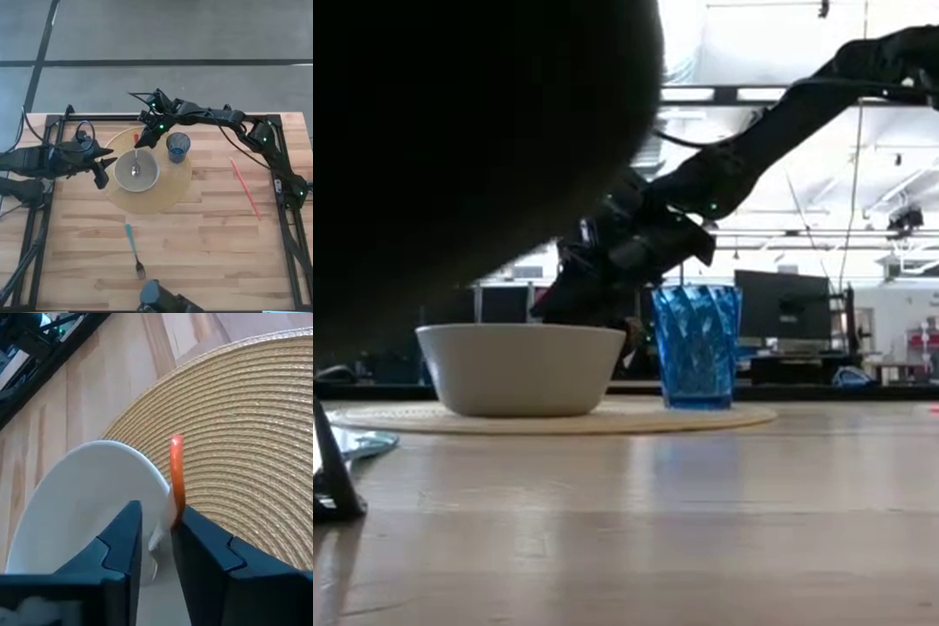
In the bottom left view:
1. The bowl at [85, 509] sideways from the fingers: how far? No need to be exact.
5 centimeters left
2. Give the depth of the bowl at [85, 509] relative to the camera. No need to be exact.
24 centimeters
